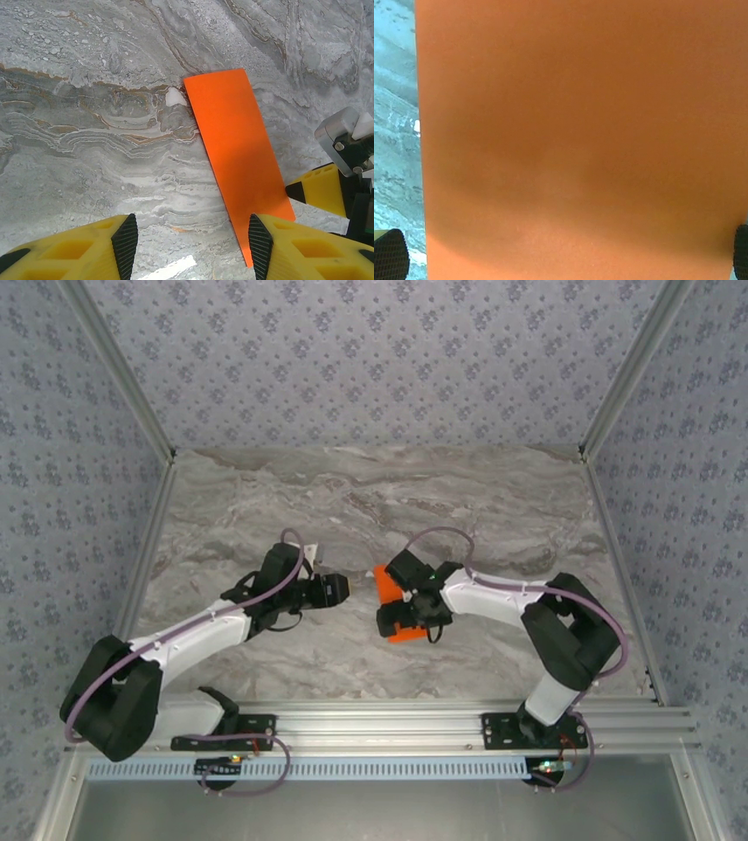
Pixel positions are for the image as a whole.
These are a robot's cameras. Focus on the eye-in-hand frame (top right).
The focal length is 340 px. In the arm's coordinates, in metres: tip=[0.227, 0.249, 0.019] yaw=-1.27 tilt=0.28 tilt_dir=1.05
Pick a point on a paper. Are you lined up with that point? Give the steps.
Paper: pixel (599, 107)
Where the gripper would land: (573, 230)
Error right in the image ≈ 0.007 m
Error up in the image ≈ 0.037 m
Image right, in the arm's axes = (cos(yaw), sin(yaw)) = (cos(-1.27), sin(-1.27)) = (0.296, -0.955)
Image up, in the arm's axes = (-sin(yaw), cos(yaw)) = (0.955, 0.296)
Move = error right × image right + error up × image up = 0.007 × (0.296, -0.955) + 0.037 × (0.955, 0.296) = (0.037, 0.004) m
Goal = tip + move = (0.227, 0.249) + (0.037, 0.004) = (0.264, 0.253) m
Length of the move = √(0.037² + 0.004²) = 0.037 m
Lined up (within 0.02 m)? 0.037 ≥ 0.02, so no
